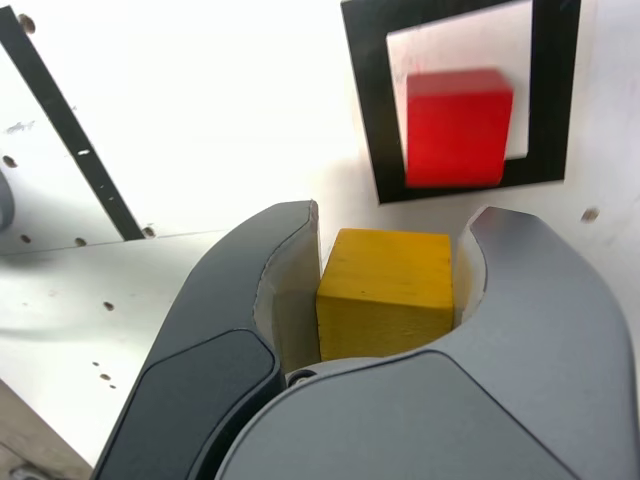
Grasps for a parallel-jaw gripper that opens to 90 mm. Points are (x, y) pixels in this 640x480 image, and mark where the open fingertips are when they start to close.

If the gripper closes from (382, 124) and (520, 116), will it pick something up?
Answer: Yes

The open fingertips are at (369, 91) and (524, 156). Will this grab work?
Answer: Yes

